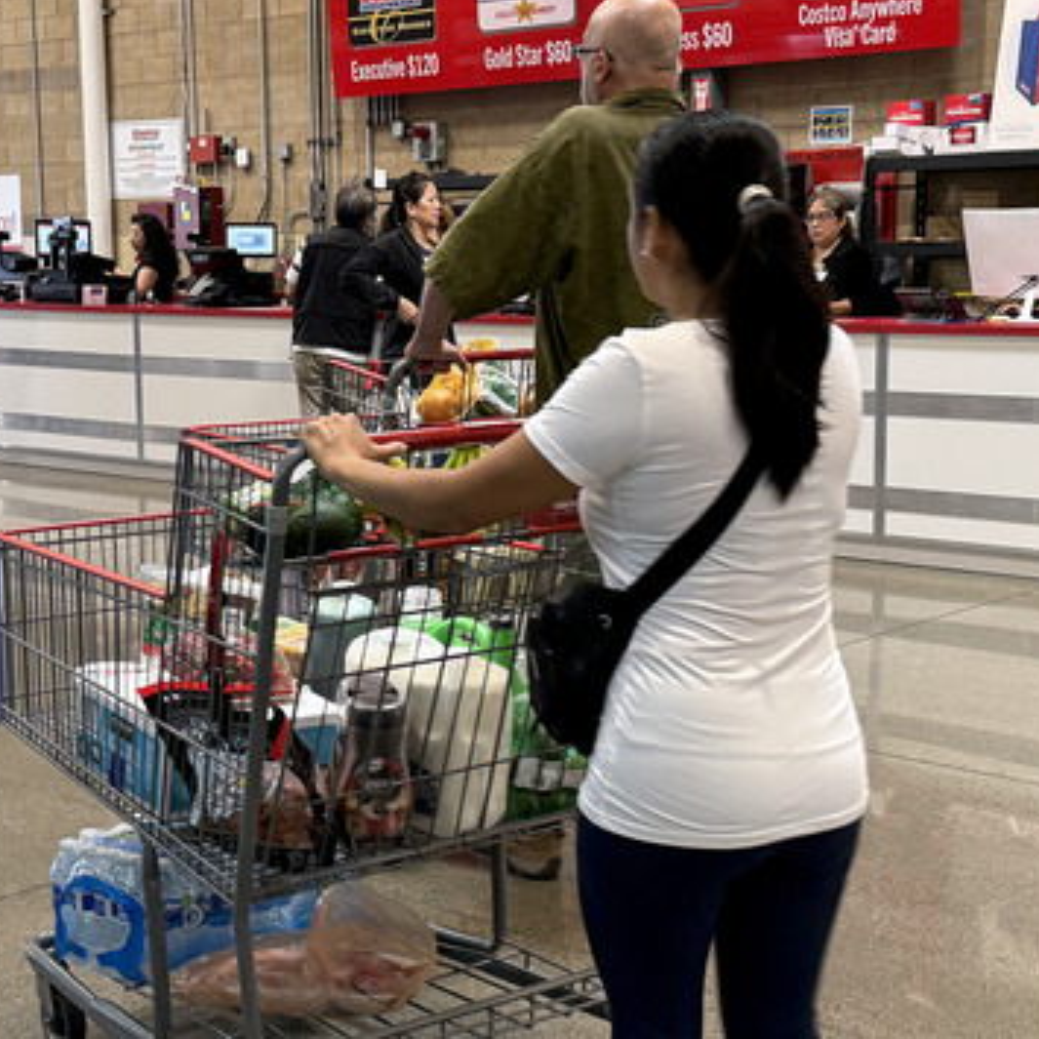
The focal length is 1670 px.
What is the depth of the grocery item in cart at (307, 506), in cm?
224.0
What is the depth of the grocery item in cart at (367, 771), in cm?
227.0
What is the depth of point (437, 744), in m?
2.32
